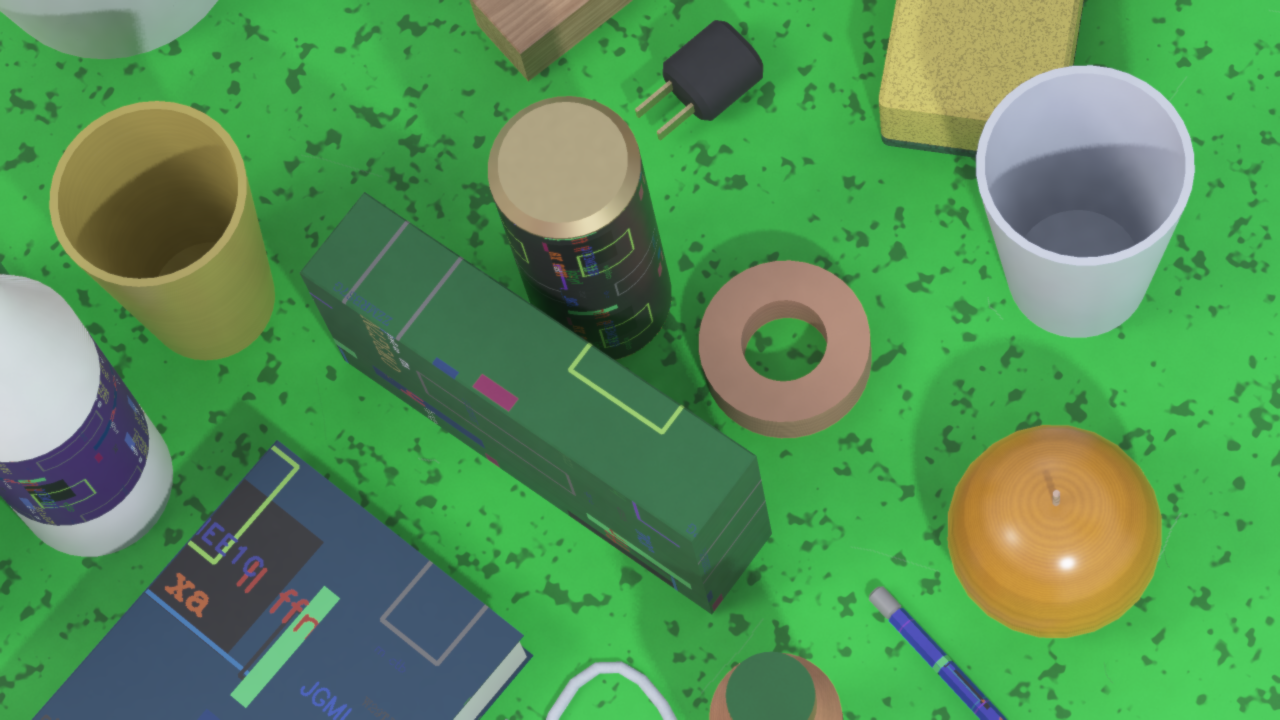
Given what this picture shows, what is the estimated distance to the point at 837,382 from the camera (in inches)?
50.26

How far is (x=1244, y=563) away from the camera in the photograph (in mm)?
1259

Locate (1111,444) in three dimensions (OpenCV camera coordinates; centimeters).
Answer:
(16.6, 3.0, 122.5)

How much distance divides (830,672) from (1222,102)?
0.877 feet

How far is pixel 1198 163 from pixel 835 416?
17.0 centimetres

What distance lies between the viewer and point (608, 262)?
1.216m

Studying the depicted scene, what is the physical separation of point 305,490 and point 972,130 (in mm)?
281

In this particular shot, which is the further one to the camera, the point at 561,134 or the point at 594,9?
the point at 594,9

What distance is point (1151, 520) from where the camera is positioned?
47.79 inches

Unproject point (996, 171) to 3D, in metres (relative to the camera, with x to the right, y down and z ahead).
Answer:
(0.127, -0.067, 1.236)

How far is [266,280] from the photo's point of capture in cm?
130.2

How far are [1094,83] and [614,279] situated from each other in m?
0.183

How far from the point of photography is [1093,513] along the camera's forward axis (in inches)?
47.24

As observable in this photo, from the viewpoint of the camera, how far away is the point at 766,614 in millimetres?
1269

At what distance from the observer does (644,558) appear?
1.263 m
